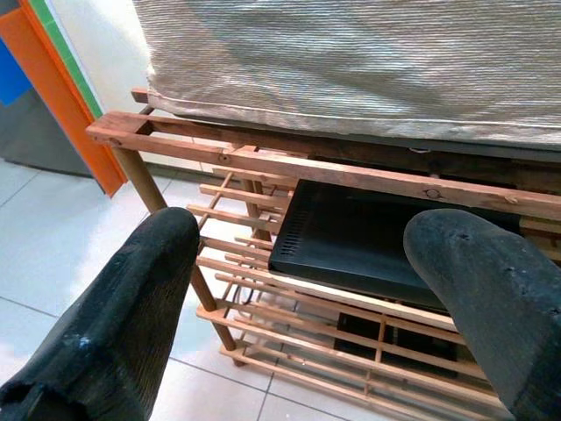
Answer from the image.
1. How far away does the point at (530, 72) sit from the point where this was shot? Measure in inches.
7.6
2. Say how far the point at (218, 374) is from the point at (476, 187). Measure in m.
0.730
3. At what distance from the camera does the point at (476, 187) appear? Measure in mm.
241
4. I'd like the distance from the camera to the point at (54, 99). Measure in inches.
39.1
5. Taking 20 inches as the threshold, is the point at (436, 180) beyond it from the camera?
no
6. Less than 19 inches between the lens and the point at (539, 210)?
yes
